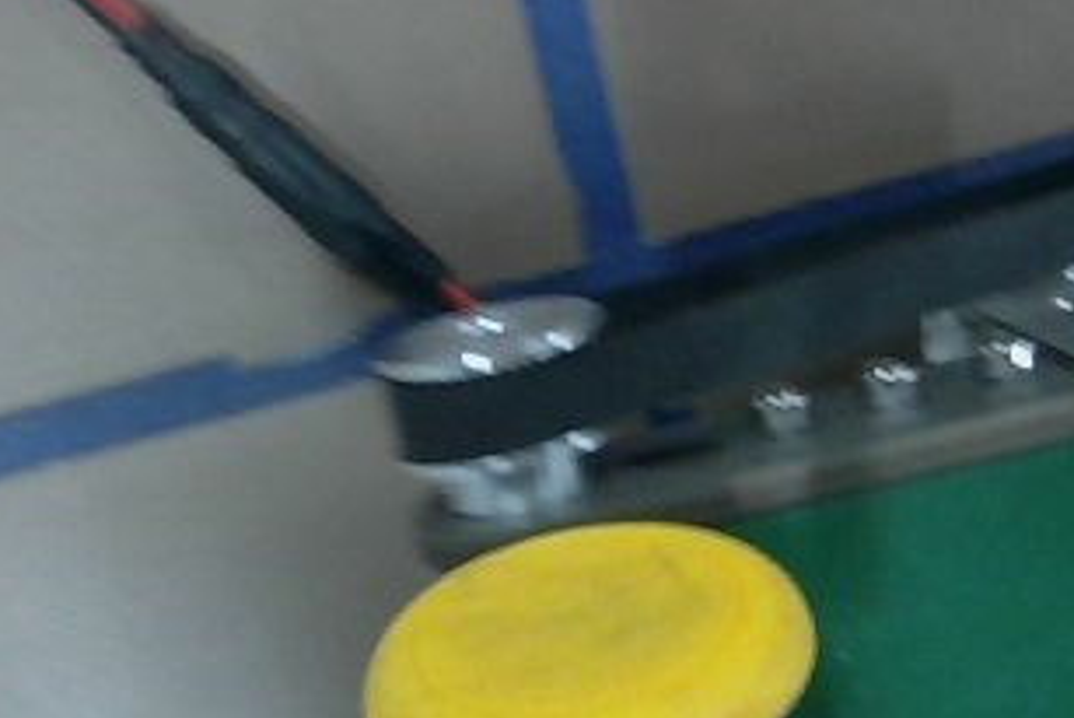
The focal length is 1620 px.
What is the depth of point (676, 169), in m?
0.26
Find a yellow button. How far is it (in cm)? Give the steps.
Location: (582, 670)
Endpoints: (366, 696), (814, 643)
Apparent size = sqrt((814 - 366)^2 + (696 - 643)^2) = 451 px
Real size ≈ 3.9 cm
Distance = focal length * real size / apparent size = 1620 * 3.9 / 451 = 14.0 cm
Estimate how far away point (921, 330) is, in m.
0.21
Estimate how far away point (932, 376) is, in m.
0.20
